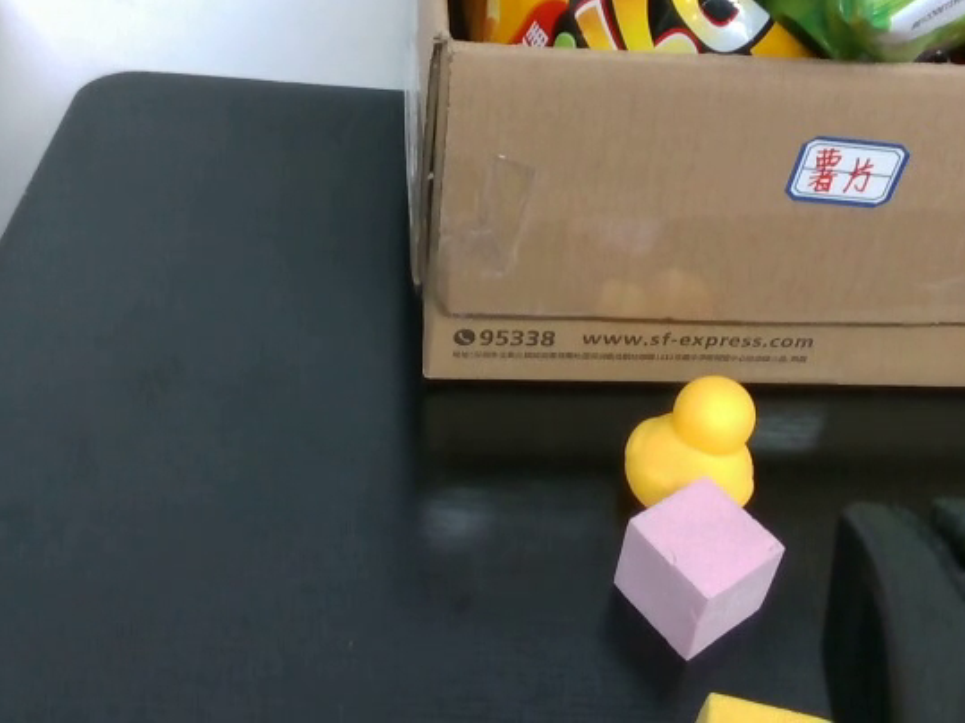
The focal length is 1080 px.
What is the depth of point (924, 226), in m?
0.404
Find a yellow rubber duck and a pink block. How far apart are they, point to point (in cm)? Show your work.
Yellow rubber duck: pixel (699, 441), depth ≈ 39.4 cm
Pink block: pixel (699, 562), depth ≈ 34.6 cm
Gap in the image plane ≈ 3.4 cm
Depth gap = 39.4 − 34.6 = 4.8 cm
Distance = √(gap in the image plane² + depth gap²) = √(3.4² + 4.8²) = 5.9 cm
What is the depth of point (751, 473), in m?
0.404
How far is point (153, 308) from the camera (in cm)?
46.5
